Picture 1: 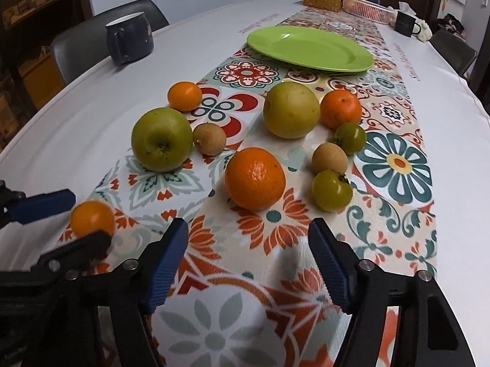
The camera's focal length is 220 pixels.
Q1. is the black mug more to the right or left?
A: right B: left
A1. B

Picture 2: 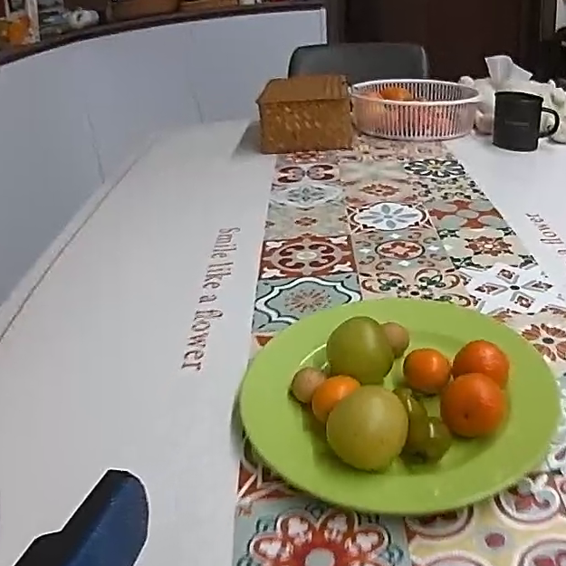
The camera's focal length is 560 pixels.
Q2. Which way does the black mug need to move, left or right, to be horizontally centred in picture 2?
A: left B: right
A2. A

